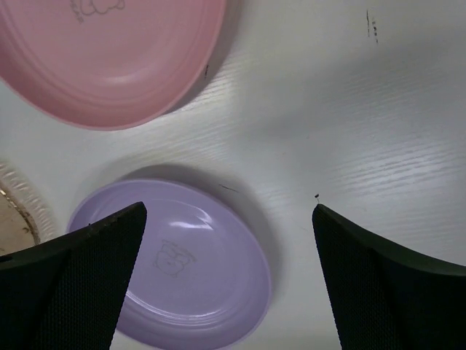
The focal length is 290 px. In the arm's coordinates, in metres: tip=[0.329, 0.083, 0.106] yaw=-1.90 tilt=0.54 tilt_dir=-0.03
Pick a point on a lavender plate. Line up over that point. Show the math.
Lavender plate: at (199, 292)
Where the gripper would land: (253, 157)
Gap right in the image ≈ -0.053 m
Gap up in the image ≈ -0.147 m
Image right, in the arm's axes = (cos(yaw), sin(yaw)) = (cos(-1.90), sin(-1.90)) = (-0.323, -0.946)
Image up, in the arm's axes = (-sin(yaw), cos(yaw)) = (0.946, -0.323)
Move = gap right × image right + gap up × image up = -0.053 × (-0.323, -0.946) + (-0.147) × (0.946, -0.323) = (-0.122, 0.098) m
Goal = tip + move = (0.329, 0.083) + (-0.122, 0.098) = (0.207, 0.181) m
Distance to move = √((-0.122)² + 0.098²) = 0.156 m
Lined up already (within 0.02 m)? 0.156 ≥ 0.02, so no
